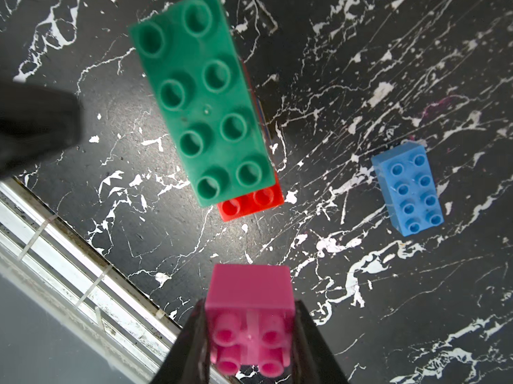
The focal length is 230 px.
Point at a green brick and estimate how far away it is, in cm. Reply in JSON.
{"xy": [183, 43], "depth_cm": 7.5}
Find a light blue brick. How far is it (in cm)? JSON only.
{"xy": [400, 165], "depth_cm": 17.3}
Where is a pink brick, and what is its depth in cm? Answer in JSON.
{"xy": [249, 299], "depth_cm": 8.2}
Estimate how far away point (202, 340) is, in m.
0.077
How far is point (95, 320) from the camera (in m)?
0.264
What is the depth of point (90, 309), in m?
0.261
